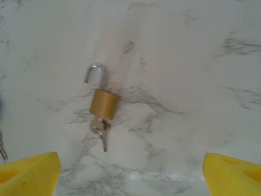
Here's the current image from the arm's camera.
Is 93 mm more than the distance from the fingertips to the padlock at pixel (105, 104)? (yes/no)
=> Yes.
